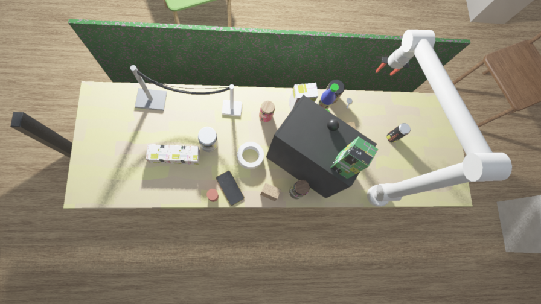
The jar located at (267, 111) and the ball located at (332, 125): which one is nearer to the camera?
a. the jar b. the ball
b
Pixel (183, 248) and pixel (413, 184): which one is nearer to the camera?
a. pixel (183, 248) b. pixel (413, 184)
b
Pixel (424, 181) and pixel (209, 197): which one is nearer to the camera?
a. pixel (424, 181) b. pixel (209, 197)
a
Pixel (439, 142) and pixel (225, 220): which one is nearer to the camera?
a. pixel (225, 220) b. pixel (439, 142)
b
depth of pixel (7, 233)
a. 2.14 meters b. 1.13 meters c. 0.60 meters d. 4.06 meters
a
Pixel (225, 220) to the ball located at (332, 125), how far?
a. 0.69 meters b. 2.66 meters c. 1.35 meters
c
